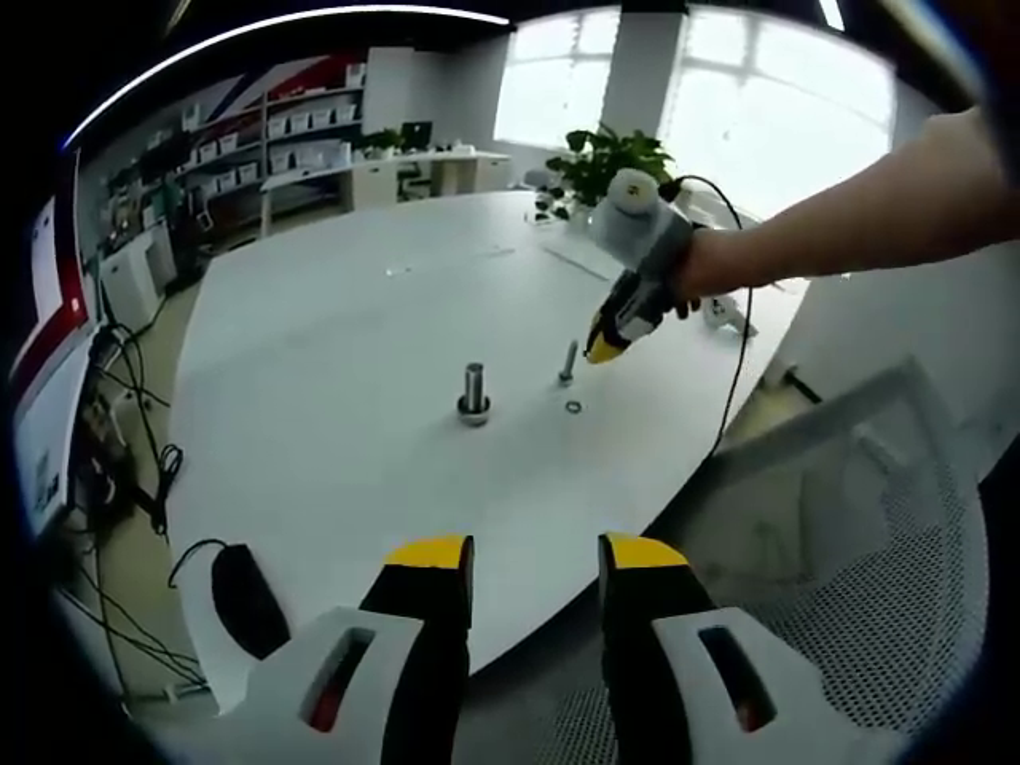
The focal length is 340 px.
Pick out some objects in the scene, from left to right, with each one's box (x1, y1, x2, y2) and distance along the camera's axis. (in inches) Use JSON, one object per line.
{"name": "white desk", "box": [169, 191, 740, 709], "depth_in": 14.5}
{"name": "white desk", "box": [260, 151, 510, 237], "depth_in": 107.8}
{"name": "white cabinet", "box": [346, 163, 397, 210], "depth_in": 94.6}
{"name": "green potted plant", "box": [357, 128, 403, 158], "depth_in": 99.0}
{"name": "black monitor", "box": [402, 121, 434, 150], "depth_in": 114.3}
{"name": "small metal bolt", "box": [457, 363, 491, 427], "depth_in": 13.4}
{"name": "white cabinet", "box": [473, 158, 510, 193], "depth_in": 116.6}
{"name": "green potted plant", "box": [536, 124, 673, 222], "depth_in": 34.4}

